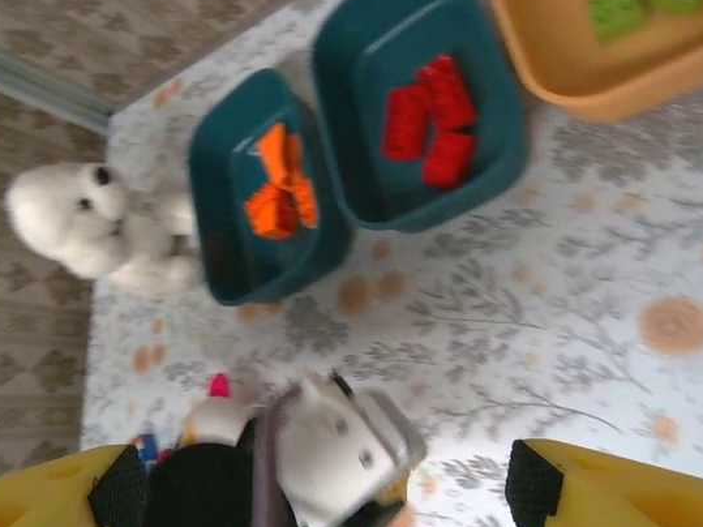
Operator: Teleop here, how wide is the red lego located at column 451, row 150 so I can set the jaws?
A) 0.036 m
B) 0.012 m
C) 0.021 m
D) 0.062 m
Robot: A
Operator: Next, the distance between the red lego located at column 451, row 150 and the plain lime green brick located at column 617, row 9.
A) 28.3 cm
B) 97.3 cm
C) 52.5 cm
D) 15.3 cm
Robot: D
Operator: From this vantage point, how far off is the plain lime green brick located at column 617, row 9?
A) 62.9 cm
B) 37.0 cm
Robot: B
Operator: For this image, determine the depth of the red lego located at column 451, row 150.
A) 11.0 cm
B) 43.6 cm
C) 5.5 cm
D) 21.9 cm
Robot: B
